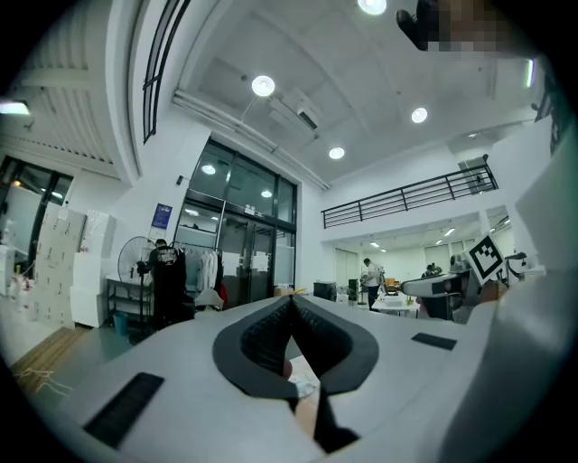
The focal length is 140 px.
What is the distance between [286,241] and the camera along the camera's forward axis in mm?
4682

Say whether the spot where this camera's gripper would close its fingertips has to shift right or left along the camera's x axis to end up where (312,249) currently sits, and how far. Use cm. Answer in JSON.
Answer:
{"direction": "right", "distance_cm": 83.2}

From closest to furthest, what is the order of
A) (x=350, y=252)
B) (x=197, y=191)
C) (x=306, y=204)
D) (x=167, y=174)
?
(x=167, y=174) < (x=197, y=191) < (x=306, y=204) < (x=350, y=252)

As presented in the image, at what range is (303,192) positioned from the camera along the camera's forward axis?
5.22m

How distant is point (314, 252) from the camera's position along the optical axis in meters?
4.99

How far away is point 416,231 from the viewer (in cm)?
364.1

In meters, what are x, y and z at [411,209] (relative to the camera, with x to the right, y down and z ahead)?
(3.803, -0.657, 3.405)

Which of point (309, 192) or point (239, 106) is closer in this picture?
point (239, 106)

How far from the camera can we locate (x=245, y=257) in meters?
3.41

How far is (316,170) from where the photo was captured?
588.0 centimetres

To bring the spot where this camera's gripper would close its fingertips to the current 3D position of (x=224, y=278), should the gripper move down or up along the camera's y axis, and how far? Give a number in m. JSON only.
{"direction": "down", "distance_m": 1.056}

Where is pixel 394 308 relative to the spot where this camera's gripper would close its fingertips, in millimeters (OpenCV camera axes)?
(1300, 923, 1209)

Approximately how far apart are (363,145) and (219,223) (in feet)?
18.43

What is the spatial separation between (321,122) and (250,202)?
3.60 m

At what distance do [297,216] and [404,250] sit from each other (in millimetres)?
6630

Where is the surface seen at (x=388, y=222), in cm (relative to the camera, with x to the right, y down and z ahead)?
(320.6, -24.3, 383.9)

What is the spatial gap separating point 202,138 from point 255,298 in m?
4.35

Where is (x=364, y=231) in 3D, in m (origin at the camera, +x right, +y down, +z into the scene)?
(2.586, 0.021, 4.358)

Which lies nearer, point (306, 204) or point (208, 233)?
point (208, 233)

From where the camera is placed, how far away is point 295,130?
3665 millimetres

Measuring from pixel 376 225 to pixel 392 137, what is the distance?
338.8 centimetres

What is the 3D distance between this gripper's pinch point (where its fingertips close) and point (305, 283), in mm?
4608

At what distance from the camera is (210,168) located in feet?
10.24

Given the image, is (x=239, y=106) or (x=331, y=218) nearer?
(x=239, y=106)

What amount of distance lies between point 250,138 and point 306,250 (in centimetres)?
400.1

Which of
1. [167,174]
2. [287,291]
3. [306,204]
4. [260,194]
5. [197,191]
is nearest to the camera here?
[167,174]

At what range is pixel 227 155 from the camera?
11.495 feet
